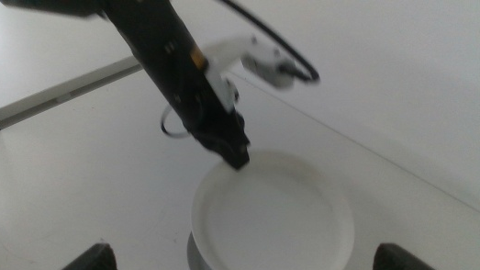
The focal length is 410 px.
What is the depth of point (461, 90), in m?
0.549
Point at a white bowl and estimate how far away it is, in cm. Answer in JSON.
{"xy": [271, 239], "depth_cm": 51.0}
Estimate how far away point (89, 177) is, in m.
0.633
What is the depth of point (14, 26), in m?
0.968
